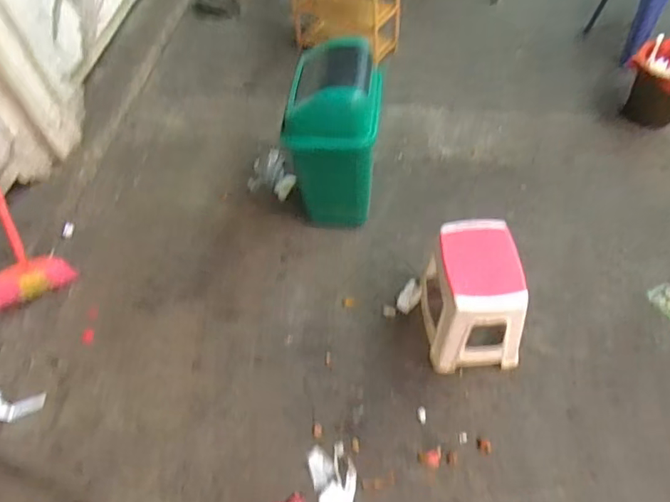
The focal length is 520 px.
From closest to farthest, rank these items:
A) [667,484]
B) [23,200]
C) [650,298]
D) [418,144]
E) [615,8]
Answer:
[667,484], [650,298], [23,200], [418,144], [615,8]

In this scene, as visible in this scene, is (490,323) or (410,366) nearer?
(490,323)

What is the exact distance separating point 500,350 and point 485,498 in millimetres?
395

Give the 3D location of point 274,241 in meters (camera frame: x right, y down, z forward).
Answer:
(-0.224, -0.035, 1.925)

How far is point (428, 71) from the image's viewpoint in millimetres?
2753

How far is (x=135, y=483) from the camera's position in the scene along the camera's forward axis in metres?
1.431

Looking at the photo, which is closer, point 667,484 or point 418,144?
point 667,484

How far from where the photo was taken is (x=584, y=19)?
250.4 centimetres

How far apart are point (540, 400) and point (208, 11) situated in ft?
7.604

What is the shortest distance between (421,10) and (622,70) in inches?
39.86

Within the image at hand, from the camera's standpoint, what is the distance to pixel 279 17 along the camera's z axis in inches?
103.35

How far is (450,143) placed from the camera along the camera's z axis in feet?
7.082

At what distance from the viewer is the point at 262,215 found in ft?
6.568

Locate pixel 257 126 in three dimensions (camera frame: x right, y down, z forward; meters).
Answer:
(-0.340, -0.544, 2.281)

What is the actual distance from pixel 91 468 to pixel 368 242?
1097mm

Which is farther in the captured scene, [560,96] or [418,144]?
[560,96]

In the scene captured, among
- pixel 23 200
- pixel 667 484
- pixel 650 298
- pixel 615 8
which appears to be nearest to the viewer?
pixel 667 484

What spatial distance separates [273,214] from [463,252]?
0.821 meters

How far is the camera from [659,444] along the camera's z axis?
1.395 meters

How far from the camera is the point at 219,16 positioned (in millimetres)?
2599

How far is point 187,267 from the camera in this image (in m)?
1.868

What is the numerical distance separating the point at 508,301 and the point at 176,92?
1786 mm

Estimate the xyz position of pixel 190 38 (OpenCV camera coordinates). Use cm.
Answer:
(-72.1, -106.0, 259.5)
